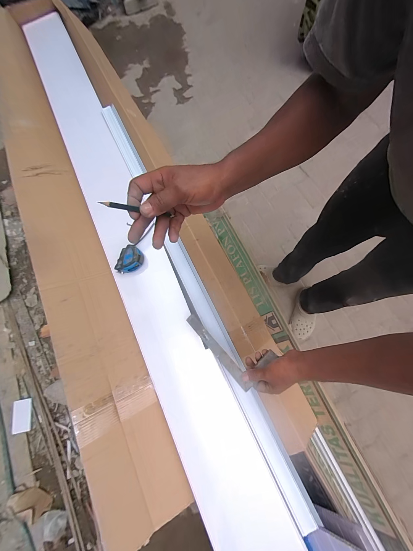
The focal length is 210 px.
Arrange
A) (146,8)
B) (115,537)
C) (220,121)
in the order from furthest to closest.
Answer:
(146,8) > (220,121) > (115,537)

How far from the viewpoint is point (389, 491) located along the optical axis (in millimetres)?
968

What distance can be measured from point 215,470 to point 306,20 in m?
2.435

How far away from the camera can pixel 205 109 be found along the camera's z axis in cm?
161.1

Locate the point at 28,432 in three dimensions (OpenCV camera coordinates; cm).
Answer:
(-90.8, 79.9, 108.1)

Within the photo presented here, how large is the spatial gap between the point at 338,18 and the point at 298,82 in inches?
77.39

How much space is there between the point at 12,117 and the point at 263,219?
1263 millimetres

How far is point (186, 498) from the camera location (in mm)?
588

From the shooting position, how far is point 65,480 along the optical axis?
101.9cm

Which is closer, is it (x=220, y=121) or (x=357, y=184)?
(x=357, y=184)

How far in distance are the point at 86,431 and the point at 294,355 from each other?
23.39 inches

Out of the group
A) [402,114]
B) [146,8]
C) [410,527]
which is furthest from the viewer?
[146,8]

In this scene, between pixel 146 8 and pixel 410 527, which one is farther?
pixel 146 8

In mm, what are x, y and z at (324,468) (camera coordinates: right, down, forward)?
(339, 554, 611)

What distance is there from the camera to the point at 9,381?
114.7 centimetres

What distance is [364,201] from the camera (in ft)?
1.839

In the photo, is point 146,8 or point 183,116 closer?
point 183,116

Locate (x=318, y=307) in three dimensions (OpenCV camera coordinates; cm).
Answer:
(54.4, 15.6, 102.6)

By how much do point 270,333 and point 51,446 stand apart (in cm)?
125.4

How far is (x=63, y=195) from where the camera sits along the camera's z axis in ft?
2.903

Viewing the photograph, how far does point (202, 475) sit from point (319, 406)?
515mm

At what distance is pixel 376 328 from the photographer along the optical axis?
119.0cm

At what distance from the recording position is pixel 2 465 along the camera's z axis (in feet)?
3.399
